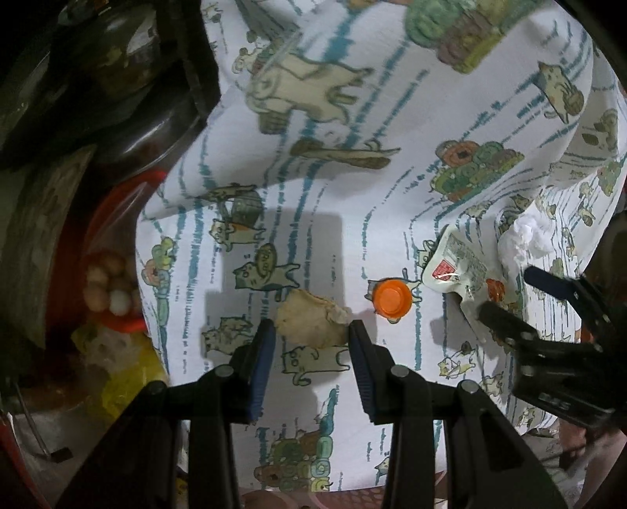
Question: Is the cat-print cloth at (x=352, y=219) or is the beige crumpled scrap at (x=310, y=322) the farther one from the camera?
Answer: The cat-print cloth

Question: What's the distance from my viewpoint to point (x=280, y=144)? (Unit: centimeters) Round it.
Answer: 9 centimeters

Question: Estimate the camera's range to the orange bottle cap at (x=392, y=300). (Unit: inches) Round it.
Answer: 7 inches

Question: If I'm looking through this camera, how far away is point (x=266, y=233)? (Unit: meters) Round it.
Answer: 0.18 meters

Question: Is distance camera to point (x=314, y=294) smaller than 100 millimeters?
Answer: No

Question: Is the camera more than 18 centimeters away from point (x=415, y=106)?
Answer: No

